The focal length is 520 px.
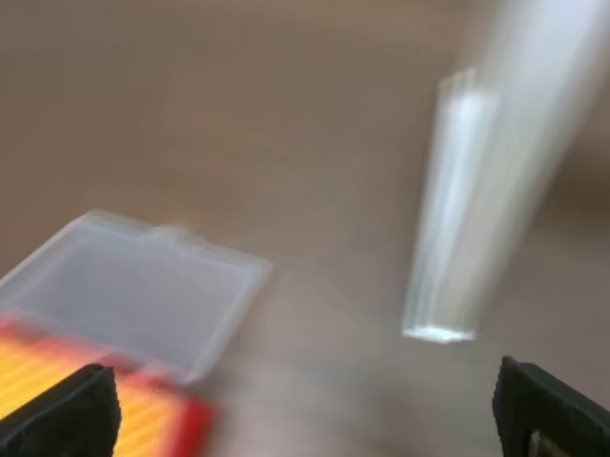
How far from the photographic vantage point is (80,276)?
32.4 centimetres

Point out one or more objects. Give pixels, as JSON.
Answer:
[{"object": "tip box", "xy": [26, 397]}]

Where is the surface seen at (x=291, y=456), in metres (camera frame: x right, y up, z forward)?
(-0.007, -0.119, 0.275)

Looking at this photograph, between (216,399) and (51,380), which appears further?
(216,399)

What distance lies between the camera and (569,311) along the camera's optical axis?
0.287 metres

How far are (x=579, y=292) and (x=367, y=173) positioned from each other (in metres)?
0.139

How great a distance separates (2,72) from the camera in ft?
1.286

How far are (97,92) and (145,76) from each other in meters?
0.036

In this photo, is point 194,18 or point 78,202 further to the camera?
point 194,18

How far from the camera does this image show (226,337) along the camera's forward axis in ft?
0.989

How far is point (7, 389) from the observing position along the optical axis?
24.3 cm

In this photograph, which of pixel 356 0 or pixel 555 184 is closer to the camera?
pixel 555 184

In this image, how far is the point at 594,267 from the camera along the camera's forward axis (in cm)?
29.4

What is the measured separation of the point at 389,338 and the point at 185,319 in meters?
0.119

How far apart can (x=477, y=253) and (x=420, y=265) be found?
3.4cm

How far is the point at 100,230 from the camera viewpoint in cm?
33.4

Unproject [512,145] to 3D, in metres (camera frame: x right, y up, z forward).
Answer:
(0.131, 0.053, 0.326)

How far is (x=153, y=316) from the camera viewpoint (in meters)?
0.309
